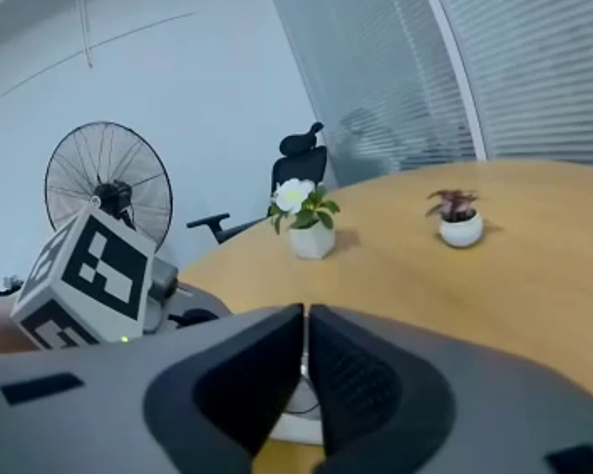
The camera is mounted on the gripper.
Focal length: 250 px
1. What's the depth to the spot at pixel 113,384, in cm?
5.5 cm
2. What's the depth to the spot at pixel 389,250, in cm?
41.0 cm
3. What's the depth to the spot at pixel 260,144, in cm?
162.9 cm
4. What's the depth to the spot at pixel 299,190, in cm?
42.0 cm
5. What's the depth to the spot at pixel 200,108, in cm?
149.4 cm
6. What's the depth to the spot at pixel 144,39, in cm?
128.6 cm
